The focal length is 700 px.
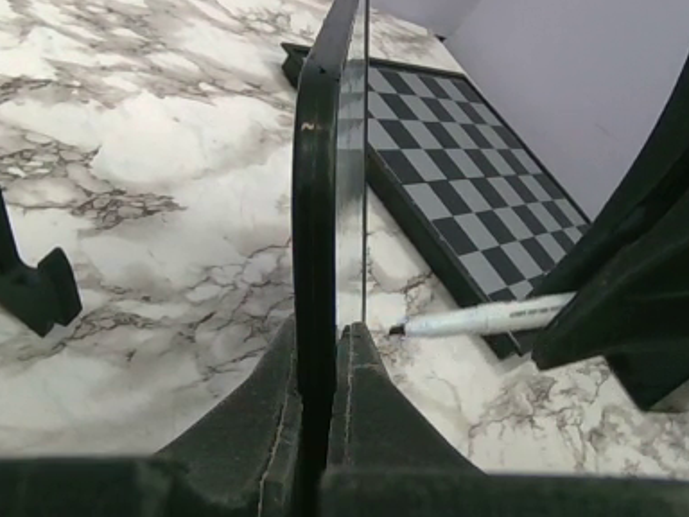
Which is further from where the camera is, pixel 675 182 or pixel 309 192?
pixel 675 182

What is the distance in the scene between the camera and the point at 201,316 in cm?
36.1

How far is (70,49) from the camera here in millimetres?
440

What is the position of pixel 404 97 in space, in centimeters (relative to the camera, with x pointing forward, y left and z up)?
(66.3, -5.7, 15.2)

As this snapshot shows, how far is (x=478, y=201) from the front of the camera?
608 mm

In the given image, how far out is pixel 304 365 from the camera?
0.347 feet

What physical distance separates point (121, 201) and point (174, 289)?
60 millimetres

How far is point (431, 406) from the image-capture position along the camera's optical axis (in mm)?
425

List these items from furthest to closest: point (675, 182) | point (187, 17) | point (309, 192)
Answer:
point (187, 17)
point (675, 182)
point (309, 192)

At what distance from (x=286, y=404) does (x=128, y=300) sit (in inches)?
10.18

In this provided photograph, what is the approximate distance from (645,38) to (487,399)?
549mm

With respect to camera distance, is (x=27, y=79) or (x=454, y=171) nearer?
(x=27, y=79)

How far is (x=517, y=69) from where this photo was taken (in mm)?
914

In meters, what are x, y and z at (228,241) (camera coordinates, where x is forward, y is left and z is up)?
(0.412, 0.067, 0.010)

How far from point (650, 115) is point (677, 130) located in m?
0.634

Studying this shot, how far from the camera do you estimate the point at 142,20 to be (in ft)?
1.689

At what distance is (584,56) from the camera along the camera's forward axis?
0.852 meters

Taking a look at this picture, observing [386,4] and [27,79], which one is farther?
[386,4]

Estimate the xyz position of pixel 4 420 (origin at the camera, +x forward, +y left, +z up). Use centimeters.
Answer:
(26.7, 12.8, -6.1)

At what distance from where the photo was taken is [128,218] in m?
0.375

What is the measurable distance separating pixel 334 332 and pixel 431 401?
13.20 inches

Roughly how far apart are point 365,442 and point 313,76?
0.052 m

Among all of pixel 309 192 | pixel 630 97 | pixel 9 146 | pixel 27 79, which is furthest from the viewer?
pixel 630 97
